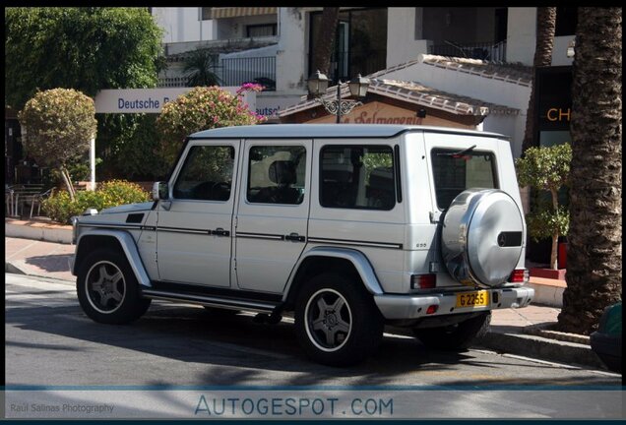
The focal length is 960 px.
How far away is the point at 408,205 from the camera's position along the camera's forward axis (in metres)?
8.12

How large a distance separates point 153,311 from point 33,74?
1535cm

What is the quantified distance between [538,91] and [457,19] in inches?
291

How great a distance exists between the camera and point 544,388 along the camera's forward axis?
7.99m

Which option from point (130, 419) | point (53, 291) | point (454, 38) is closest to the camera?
point (130, 419)

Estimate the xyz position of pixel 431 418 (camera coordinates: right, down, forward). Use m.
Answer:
(0.83, 1.45, 6.74)

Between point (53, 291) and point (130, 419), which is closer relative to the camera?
point (130, 419)

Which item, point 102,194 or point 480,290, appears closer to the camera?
point 480,290

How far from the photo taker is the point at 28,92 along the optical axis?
25.2 m

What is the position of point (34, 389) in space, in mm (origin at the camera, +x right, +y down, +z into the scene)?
(-2127, 1352, 7340)

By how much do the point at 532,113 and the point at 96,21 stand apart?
13069 mm

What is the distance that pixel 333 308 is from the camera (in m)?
8.48

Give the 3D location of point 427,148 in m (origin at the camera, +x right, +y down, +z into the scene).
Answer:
(1.00, -0.56, 8.38)

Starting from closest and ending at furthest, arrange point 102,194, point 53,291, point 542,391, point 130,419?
point 130,419
point 542,391
point 53,291
point 102,194

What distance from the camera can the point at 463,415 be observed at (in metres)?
6.88

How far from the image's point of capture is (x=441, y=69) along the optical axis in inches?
784

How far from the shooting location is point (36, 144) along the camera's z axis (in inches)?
778

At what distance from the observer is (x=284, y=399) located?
285 inches

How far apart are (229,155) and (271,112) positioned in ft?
48.5

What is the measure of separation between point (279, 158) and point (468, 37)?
15655 mm

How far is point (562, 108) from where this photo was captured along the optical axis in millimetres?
16281

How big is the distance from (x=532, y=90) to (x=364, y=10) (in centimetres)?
834

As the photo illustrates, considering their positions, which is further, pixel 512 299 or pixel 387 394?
pixel 512 299
